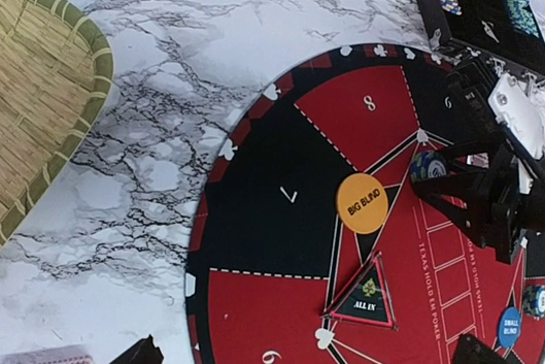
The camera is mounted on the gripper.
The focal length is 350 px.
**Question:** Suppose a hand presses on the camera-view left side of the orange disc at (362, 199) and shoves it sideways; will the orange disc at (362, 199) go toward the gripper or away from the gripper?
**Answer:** Away from the gripper.

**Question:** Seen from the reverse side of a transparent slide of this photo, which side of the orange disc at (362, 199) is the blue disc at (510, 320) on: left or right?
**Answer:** Left.

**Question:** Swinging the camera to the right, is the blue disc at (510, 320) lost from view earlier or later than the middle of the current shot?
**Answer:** Later.

